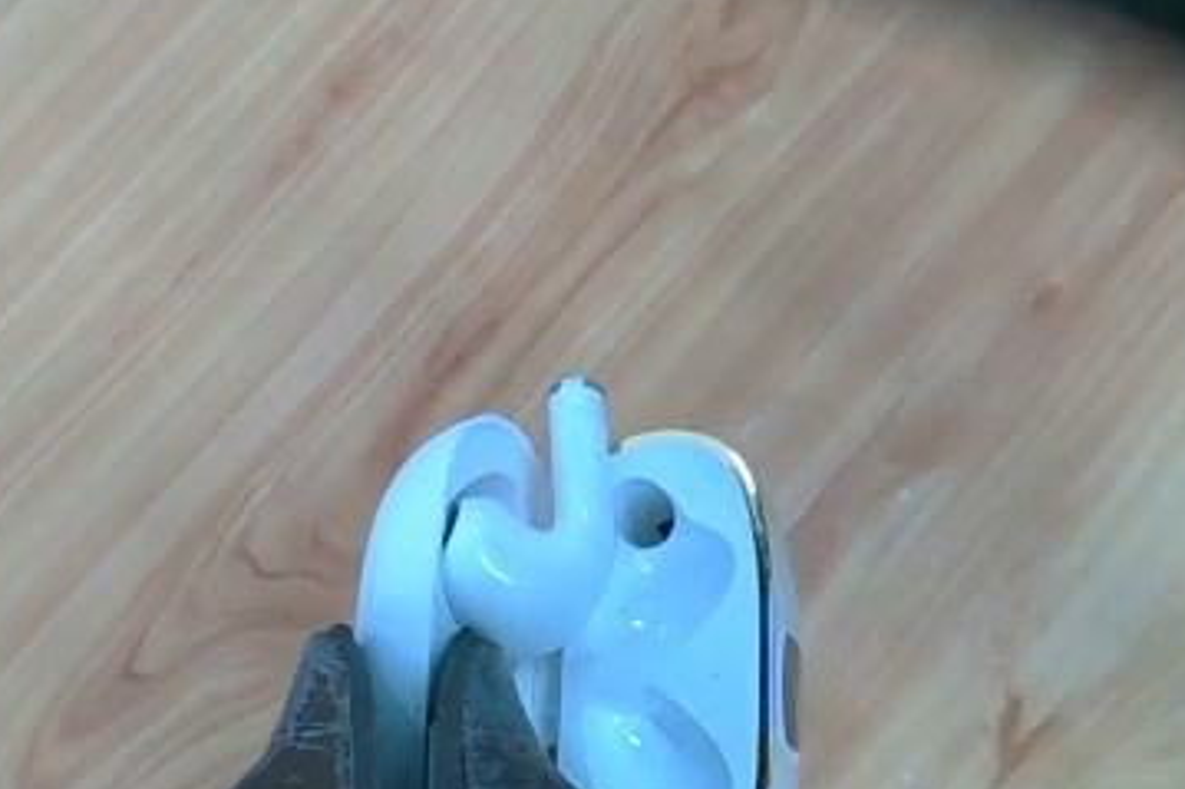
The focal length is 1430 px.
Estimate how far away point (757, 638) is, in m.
0.146
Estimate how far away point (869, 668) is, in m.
0.340
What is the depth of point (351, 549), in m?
0.359
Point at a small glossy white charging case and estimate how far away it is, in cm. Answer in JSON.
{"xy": [612, 562], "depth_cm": 15.2}
